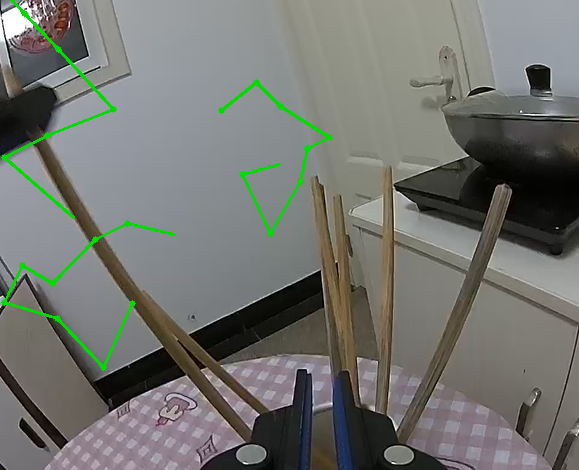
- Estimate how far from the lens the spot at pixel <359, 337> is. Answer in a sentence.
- The estimated depth of the spot at pixel <359, 337> from the camera is 147.5cm.
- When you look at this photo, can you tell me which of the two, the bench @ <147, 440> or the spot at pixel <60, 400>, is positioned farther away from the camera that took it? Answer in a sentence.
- Between the bench @ <147, 440> and the spot at pixel <60, 400>, the object deeper in the scene is the spot at pixel <60, 400>.
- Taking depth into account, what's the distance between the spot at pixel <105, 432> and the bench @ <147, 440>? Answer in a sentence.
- The distance separating the spot at pixel <105, 432> and the bench @ <147, 440> is roughly 7.4cm.
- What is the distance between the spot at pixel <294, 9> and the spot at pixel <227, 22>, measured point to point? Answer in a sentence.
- The spot at pixel <294, 9> and the spot at pixel <227, 22> are 28.1cm apart.
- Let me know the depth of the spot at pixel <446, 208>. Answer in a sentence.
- In this image, the depth of the spot at pixel <446, 208> is roughly 46.1cm.
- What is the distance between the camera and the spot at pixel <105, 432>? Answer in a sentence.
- Seen from the camera, the spot at pixel <105, 432> lies at a depth of 37.0cm.
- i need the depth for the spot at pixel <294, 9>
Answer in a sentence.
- The spot at pixel <294, 9> appears at a camera distance of 134.6cm.
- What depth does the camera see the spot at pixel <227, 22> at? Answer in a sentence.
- The depth of the spot at pixel <227, 22> is 140.3cm.
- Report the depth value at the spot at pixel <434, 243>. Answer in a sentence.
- Relative to the camera, the spot at pixel <434, 243> sits at a depth of 43.6cm.
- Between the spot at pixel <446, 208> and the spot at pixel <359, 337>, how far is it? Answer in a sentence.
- The spot at pixel <446, 208> lies at a distance from the spot at pixel <359, 337> of about 111.2cm.
